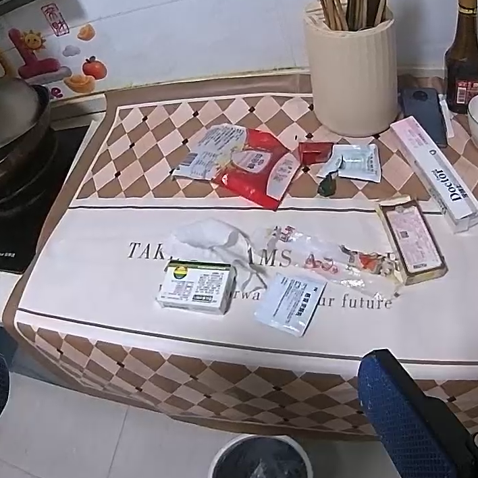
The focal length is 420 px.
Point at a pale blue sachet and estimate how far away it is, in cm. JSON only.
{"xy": [288, 305], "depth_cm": 53.9}
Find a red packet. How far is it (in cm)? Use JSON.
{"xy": [258, 170], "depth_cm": 70.6}
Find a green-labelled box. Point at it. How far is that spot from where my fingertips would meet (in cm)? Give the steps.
Where the fingertips would meet: pixel (186, 349), depth ≈ 12.9 cm
Green-labelled box: pixel (195, 288), depth ≈ 60.1 cm
Forward = object depth - fingertip depth = 60.1 - 12.9 = 47.2 cm
Right of the fingertips ≈ 1.7 cm
Down from the fingertips ≈ 4.2 cm
Total distance = √(forward² + right² + down²) = √(47.2² + 1.7² + 4.2²) = 47.4 cm
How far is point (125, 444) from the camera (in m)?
1.265
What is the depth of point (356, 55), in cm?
55.6
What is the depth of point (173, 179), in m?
0.765
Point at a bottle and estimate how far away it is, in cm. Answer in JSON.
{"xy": [464, 52], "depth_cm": 55.1}
